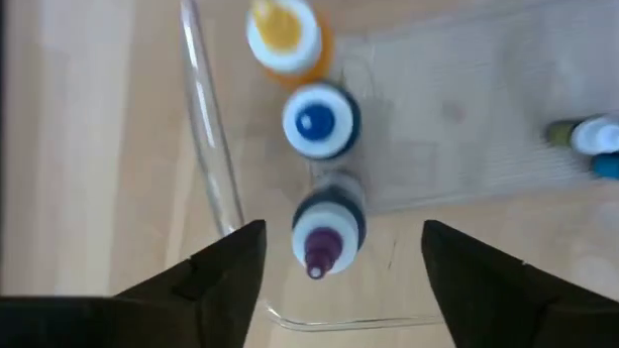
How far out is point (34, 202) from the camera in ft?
0.862

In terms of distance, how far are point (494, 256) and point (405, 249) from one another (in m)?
0.155

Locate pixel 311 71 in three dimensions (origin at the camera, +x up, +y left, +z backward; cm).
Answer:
(4.3, -0.1, -13.6)

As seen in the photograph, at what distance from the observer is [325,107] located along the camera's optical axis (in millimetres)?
124

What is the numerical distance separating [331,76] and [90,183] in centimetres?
20.1

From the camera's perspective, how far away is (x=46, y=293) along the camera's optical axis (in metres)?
0.273

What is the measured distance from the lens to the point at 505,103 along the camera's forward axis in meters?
0.203

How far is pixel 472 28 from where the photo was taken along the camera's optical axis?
200 millimetres

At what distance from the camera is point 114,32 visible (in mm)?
234

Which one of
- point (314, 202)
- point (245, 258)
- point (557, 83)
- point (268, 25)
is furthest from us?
point (557, 83)

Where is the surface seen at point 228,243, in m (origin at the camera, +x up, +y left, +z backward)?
(-0.018, 0.021, -0.084)

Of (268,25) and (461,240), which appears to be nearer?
(461,240)

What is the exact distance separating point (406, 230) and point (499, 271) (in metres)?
0.159

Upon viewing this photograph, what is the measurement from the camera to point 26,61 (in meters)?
0.247

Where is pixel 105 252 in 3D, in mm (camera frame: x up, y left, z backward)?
(-63, 162, -260)

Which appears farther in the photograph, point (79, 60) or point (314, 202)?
point (79, 60)

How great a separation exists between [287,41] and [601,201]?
222 millimetres

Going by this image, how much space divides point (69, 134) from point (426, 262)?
0.890ft

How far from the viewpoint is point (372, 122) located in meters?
0.217

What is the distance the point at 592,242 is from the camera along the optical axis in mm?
207

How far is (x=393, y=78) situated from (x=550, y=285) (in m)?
0.171

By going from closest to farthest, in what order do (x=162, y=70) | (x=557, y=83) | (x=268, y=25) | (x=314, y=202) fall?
(x=268, y=25) < (x=314, y=202) < (x=557, y=83) < (x=162, y=70)

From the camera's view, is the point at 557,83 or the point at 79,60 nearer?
the point at 557,83
